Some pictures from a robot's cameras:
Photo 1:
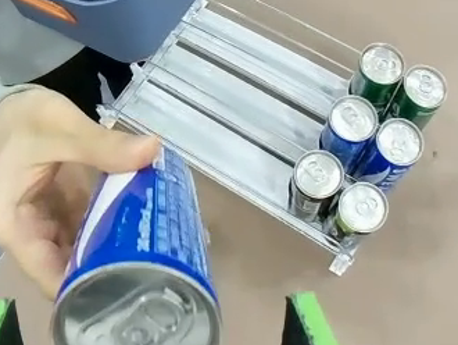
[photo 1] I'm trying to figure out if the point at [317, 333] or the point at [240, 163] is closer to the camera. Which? The point at [317, 333]
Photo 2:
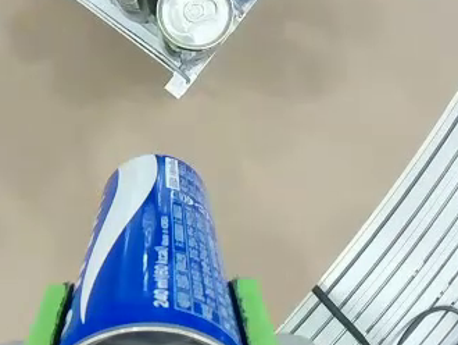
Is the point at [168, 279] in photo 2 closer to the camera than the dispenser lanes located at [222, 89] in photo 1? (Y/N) Y
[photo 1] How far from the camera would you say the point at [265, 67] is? 685 millimetres
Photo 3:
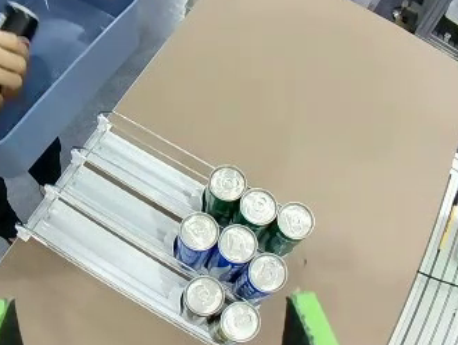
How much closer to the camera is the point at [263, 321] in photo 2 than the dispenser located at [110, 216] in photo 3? 637 millimetres
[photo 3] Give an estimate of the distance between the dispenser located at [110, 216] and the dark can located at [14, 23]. 350 millimetres
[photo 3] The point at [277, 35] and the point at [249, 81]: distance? 131 millimetres
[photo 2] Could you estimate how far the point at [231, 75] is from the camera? 455 millimetres
